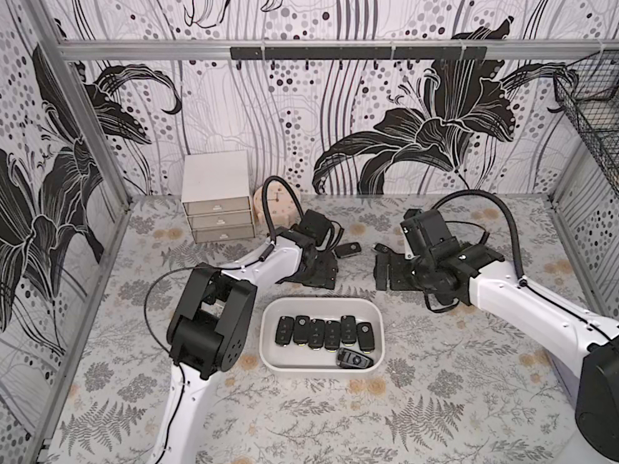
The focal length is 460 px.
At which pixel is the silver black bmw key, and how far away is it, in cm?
(346, 356), 92.6 cm
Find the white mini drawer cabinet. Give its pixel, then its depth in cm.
(215, 185), 105.3 cm
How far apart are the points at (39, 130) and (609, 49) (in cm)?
116.1
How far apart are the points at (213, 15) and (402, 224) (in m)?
0.566
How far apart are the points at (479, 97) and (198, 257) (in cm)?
76.2
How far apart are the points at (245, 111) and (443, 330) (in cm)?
67.0
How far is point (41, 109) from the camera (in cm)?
91.1
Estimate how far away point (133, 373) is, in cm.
93.1
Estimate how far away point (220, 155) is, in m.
1.156
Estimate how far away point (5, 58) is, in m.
0.802
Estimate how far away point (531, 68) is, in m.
0.993
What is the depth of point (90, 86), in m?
1.009
